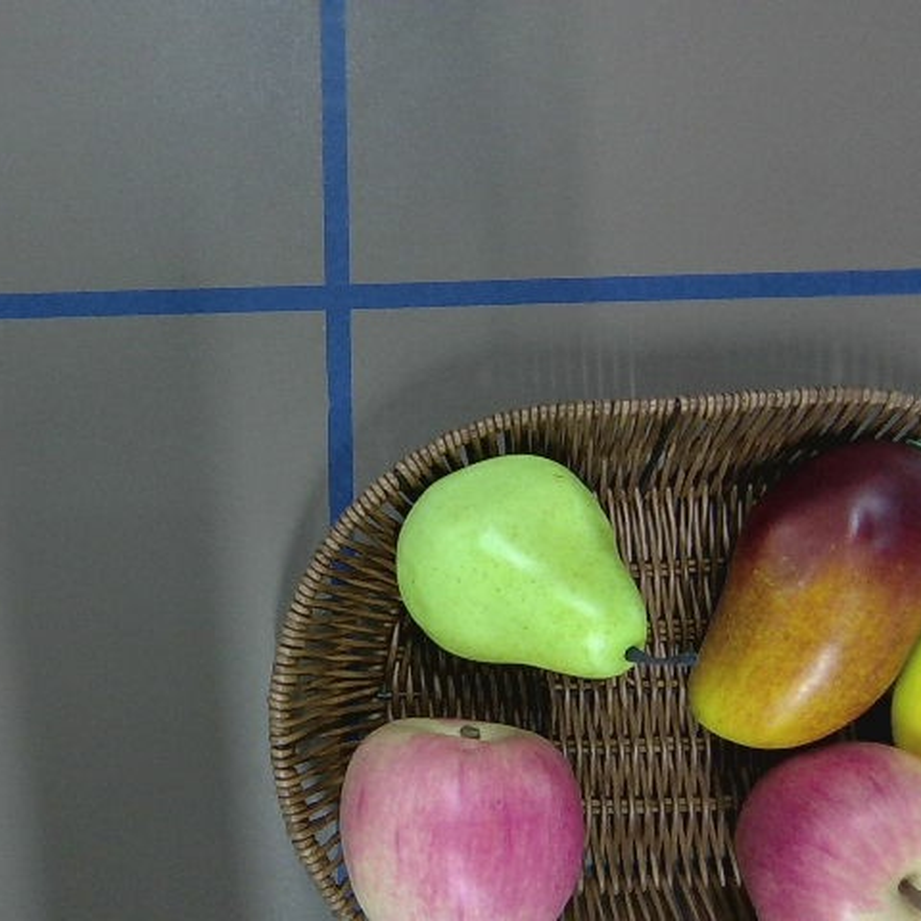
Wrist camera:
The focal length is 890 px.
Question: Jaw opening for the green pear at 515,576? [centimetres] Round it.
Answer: 8 centimeters

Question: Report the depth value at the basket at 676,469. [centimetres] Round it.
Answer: 34 centimeters

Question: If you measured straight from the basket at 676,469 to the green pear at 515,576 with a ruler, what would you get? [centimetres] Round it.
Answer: 9 centimeters

